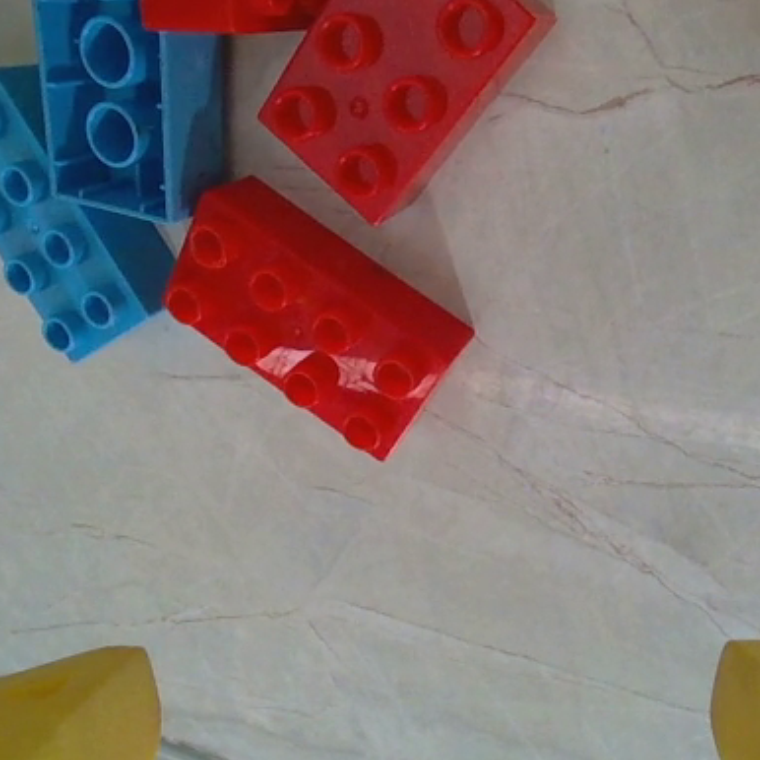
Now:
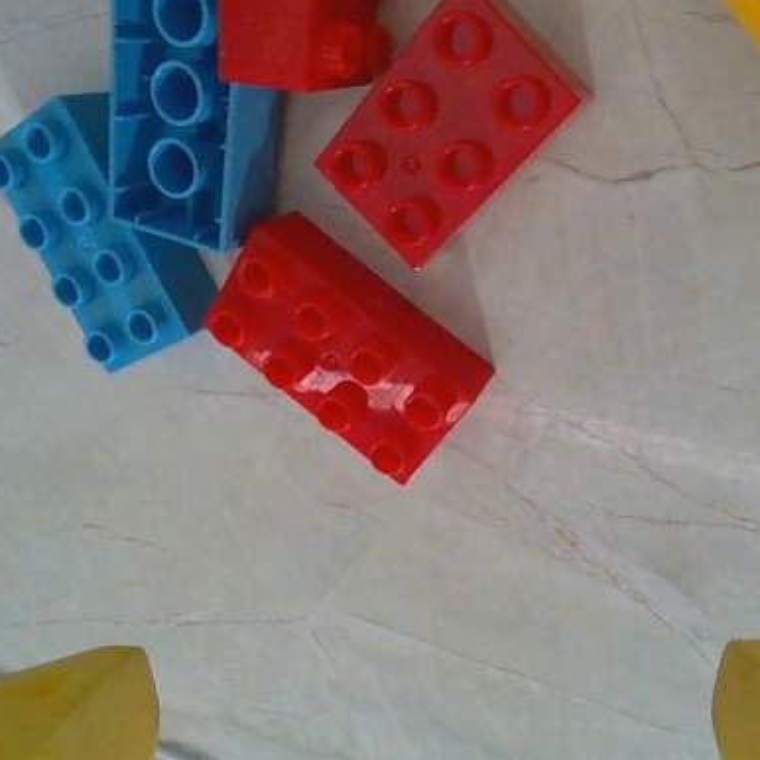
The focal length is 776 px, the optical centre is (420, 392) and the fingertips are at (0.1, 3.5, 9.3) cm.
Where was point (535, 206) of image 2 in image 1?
[501, 148]
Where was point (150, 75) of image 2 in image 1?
[79, 36]
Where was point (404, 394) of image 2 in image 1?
[373, 363]
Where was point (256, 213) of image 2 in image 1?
[207, 179]
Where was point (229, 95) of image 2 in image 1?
[160, 48]
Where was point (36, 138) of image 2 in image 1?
out of view
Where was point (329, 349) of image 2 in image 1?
[291, 319]
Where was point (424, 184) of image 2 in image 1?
[374, 128]
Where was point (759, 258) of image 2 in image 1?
[749, 186]
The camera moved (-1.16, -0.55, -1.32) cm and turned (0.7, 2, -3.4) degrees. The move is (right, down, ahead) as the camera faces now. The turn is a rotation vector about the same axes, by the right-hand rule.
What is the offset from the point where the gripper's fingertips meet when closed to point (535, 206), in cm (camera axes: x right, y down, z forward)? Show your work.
Match in image 1: (501, 148)
Lens distortion: small
Corrected for the turn = (501, 148) rotated by (-0.7, -2, 3.4) degrees = (487, 164)
Disparity in x = 487 - 535 = -48 px
Pixels from centre = 487 - 420 = 67 px
Depth = (focal length · move right - pixels from centre · move ahead) / disparity = (776 · (-1.16) - 67 · (-1.32)) / (-48) = (-900.16 - (-88.44)) / (-48) = -811.72 / (-48) = 16.9 cm
Right of the camera = (x - centre x) · depth / focal length = (535 - 420) · 16.9 / 776 = 2.5 cm
Down from the camera = (y - centre y) · depth / focal length = (206 - 392) · 16.9 / 776 = -4.1 cm
Offset = (right, down, depth) - fingertips = (2.5, -4.1, 16.9) - (0.1, 3.5, 9.3) = (2.4, -7.6, 7.6) cm
Would the fingertips close on that exact spot? no
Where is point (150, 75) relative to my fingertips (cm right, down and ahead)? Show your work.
Match in image 1: (79, 36)
Lens distortion: small
Corrected for the turn = (79, 36) rotated by (-0.7, -2, 3.4) degrees = (70, 21)
Disparity in x = 70 - 150 = -80 px
Pixels from centre = 70 - 420 = -350 px
Depth = (focal length · move right - pixels from centre · move ahead) / disparity = (776 · (-1.16) - (-350) · (-1.32)) / (-80) = (-900.16 - 462) / (-80) = -1362.16 / (-80) = 17.0 cm
Right of the camera = (x - centre x) · depth / focal length = (150 - 420) · 17.0 / 776 = -5.9 cm
Down from the camera = (y - centre y) · depth / focal length = (75 - 392) · 17.0 / 776 = -6.9 cm
Offset = (right, down, depth) - fingertips = (-5.9, -6.9, 17.0) - (0.1, 3.5, 9.3) = (-6.0, -10.4, 7.7) cm
Would the fingertips close on that exact spot? no
